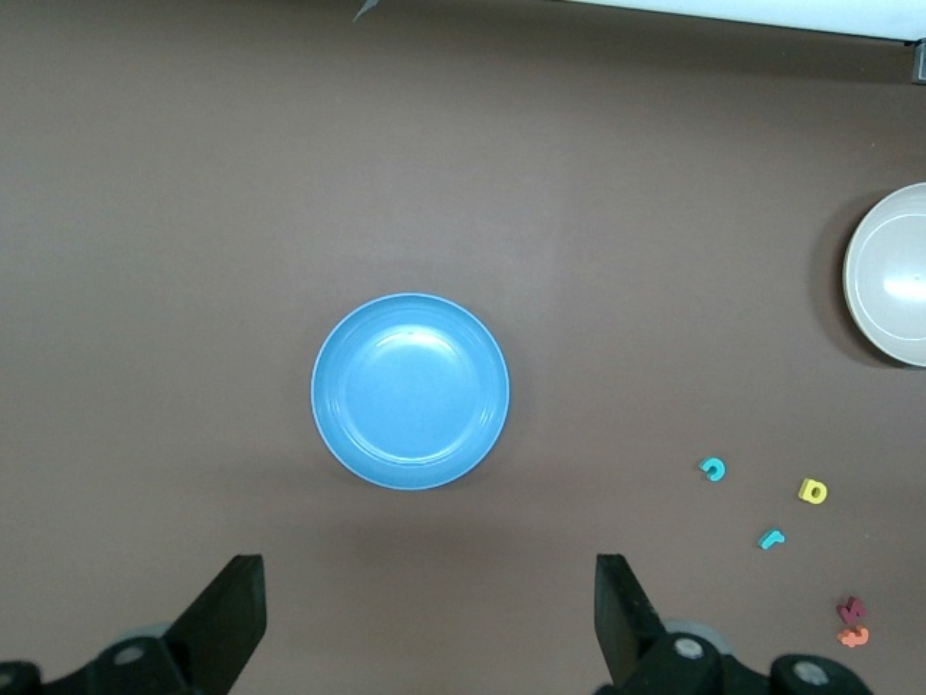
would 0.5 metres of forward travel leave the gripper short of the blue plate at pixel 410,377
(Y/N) N
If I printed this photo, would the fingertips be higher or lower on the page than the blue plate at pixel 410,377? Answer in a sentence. In the photo, the fingertips appear lower than the blue plate at pixel 410,377.
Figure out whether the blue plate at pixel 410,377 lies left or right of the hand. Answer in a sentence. The side of the gripper that the blue plate at pixel 410,377 is on is the left.
